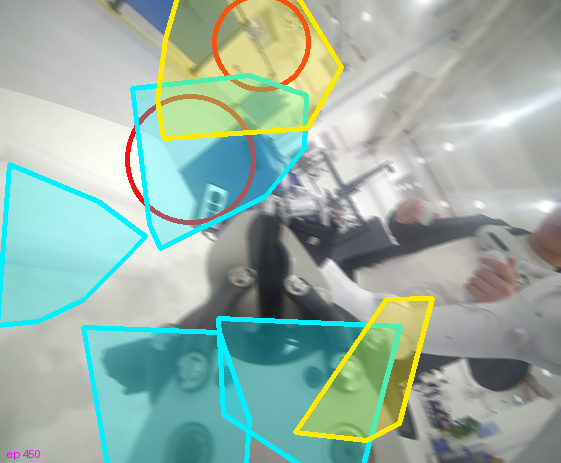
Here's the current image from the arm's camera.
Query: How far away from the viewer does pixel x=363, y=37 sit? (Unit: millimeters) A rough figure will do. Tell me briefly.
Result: Somewhere near 4799 millimetres.
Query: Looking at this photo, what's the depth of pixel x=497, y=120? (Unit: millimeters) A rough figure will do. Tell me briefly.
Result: 3770 millimetres.
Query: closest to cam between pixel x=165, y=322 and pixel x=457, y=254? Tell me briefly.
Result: Looks like pixel x=165, y=322.
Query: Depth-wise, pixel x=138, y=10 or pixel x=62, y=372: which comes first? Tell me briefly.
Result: Pixel x=62, y=372 is closer to the camera.
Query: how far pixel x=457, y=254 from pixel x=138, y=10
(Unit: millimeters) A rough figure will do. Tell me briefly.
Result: Best guess: 3517 millimetres.
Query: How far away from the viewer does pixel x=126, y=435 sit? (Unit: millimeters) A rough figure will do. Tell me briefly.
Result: It's 232 millimetres away.
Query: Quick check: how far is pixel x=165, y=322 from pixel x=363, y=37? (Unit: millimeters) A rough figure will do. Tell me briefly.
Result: Somewhere around 7010 millimetres.
